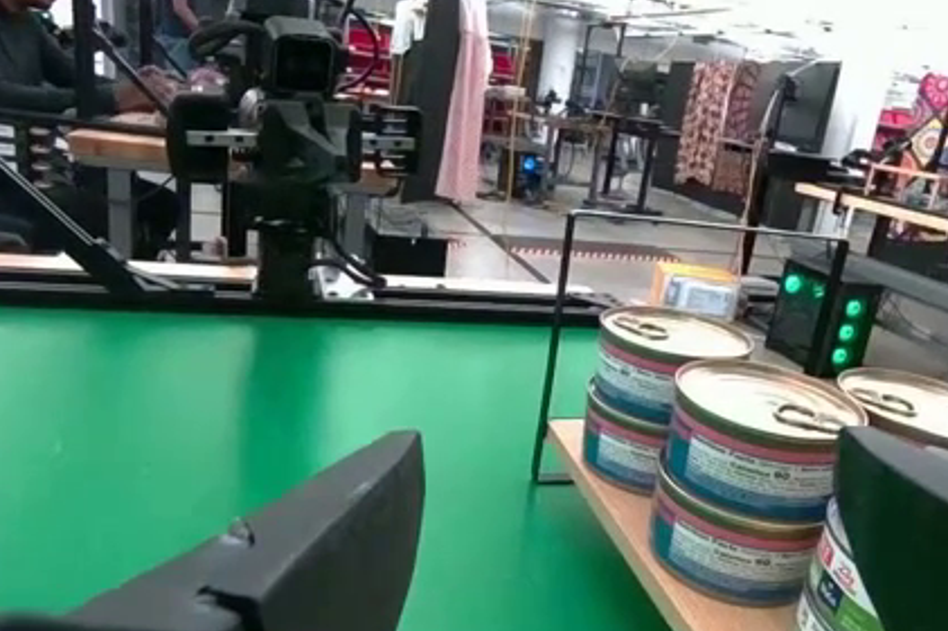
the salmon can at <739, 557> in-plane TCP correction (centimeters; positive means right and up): (+7.0, -14.3)
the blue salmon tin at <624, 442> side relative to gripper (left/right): right
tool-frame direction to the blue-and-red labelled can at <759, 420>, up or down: down
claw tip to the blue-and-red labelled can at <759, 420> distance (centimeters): 22.1
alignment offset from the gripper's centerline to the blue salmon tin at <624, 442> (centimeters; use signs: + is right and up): (+2.8, -13.6)
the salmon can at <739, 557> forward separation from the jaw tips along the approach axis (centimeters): 16.8
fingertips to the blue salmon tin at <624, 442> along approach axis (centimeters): 26.0
